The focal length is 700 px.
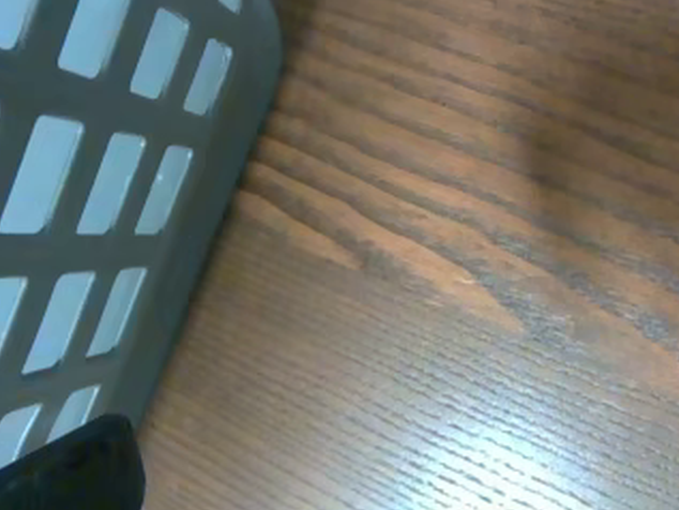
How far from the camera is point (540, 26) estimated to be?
8.19 inches

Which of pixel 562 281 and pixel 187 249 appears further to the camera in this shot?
pixel 187 249

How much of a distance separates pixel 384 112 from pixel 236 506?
140 mm

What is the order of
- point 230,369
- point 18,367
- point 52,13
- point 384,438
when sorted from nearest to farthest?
point 52,13 → point 18,367 → point 384,438 → point 230,369

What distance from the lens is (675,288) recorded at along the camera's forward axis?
19.1cm

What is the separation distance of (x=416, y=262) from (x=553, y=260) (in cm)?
4.4

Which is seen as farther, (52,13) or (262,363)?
(262,363)

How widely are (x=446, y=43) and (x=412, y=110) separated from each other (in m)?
0.024

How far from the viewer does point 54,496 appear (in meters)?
0.090

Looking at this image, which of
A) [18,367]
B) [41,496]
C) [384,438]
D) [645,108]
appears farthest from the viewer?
[384,438]

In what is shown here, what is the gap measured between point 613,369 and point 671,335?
0.065ft

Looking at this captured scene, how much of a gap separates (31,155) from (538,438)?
15.2cm

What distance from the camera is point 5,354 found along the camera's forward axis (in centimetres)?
16.8

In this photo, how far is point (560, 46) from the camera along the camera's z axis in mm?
206

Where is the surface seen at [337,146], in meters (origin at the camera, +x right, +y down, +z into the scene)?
(0.000, -0.036, 0.235)

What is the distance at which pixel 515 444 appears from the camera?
0.208 metres

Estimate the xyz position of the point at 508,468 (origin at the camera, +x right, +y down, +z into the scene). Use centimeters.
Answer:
(5.1, 6.5, 20.9)

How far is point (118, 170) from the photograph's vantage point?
175 millimetres

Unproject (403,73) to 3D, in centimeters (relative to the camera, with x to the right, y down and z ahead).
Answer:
(2.1, -6.0, 22.6)

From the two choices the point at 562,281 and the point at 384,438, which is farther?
the point at 384,438

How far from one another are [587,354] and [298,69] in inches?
5.29

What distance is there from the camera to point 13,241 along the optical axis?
0.154 m

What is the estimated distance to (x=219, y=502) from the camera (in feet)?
0.816
